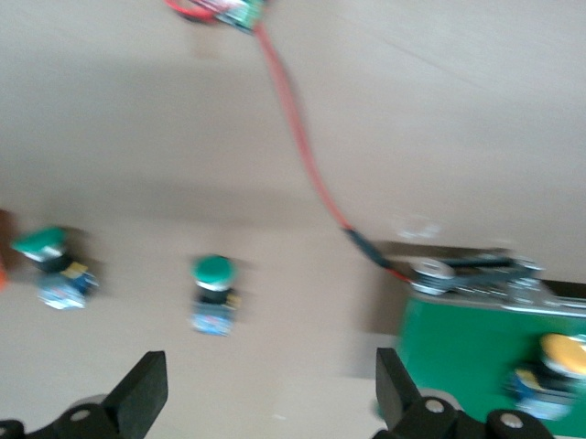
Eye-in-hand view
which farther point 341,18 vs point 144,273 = point 144,273
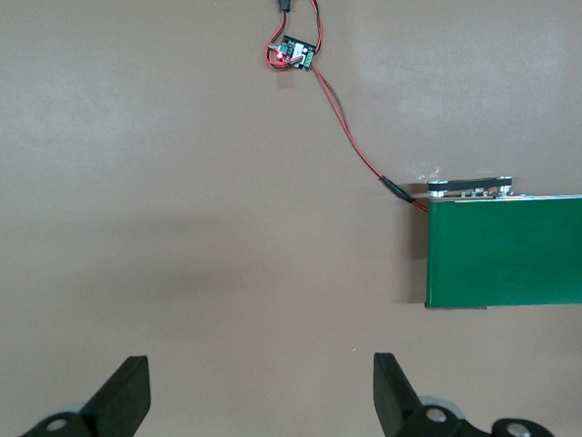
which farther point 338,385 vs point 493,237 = point 338,385
